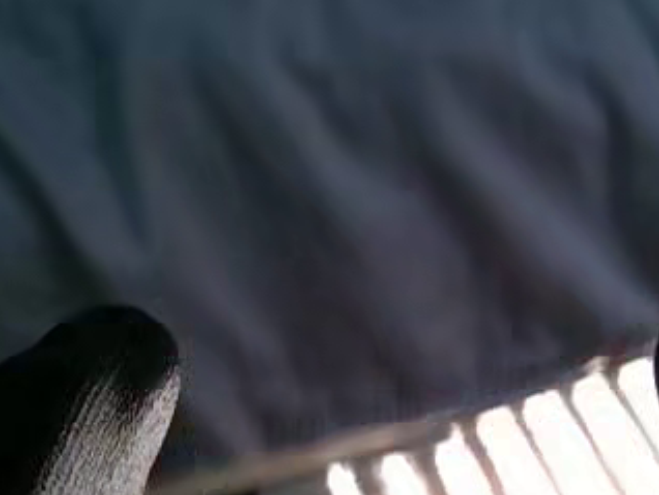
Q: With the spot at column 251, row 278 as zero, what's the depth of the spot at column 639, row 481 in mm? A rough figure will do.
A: 393 millimeters.
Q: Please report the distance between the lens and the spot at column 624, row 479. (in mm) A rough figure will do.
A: 709 millimeters.
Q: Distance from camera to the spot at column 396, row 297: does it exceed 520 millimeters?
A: No.
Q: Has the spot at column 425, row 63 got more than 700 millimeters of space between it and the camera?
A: No.
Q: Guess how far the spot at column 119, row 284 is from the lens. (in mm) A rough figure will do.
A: 309 millimeters.
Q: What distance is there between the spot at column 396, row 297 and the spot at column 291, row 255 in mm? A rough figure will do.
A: 43 millimeters.
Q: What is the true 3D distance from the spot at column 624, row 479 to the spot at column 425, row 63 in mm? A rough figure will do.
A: 528 millimeters.
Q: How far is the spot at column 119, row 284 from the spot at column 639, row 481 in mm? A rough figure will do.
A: 559 millimeters.
